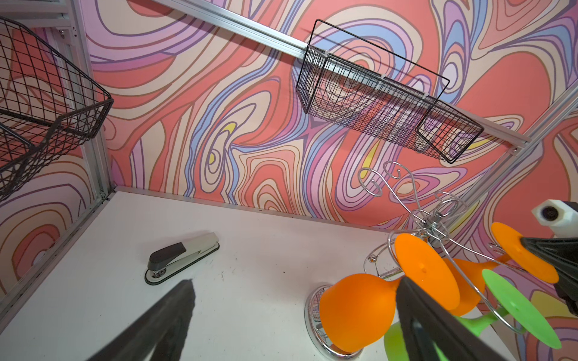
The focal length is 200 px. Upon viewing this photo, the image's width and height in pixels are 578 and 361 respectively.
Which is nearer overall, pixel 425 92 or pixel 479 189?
pixel 425 92

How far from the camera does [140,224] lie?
1.639 feet

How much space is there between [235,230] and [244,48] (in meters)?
0.435

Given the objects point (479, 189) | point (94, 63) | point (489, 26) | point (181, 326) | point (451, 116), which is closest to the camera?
point (181, 326)

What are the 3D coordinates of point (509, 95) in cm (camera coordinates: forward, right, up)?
(58.2, 63.2, 22.1)

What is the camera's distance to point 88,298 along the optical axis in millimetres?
365

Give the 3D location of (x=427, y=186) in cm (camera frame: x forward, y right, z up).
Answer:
(74.7, 50.4, -3.2)

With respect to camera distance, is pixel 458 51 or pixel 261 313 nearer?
pixel 261 313

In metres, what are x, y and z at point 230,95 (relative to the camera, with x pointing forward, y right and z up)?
(0.501, -0.151, 0.189)

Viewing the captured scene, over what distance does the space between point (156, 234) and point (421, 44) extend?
2.568ft

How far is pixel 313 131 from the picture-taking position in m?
0.583

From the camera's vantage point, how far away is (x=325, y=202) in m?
0.729

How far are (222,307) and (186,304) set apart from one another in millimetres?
412

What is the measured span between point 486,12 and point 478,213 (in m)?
0.614

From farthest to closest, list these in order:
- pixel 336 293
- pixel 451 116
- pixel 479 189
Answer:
1. pixel 479 189
2. pixel 451 116
3. pixel 336 293

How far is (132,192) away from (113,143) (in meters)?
0.135

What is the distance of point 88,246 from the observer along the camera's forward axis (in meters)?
0.428

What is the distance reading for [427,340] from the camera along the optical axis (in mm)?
79

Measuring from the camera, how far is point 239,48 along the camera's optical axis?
0.450 meters

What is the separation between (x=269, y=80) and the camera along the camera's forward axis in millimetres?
494

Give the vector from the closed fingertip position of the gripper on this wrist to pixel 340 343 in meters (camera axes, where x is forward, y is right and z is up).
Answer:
(0.182, 0.069, -0.162)

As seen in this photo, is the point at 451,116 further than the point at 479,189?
No

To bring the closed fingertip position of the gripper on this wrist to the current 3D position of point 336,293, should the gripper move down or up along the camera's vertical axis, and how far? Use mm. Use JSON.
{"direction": "down", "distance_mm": 105}

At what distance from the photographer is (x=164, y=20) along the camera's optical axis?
40.5cm

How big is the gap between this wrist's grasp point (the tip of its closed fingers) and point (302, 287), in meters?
0.469

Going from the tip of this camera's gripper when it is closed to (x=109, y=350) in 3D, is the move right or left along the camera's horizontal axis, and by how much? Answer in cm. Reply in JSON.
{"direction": "left", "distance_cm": 4.9}

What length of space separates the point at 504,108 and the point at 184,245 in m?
0.948
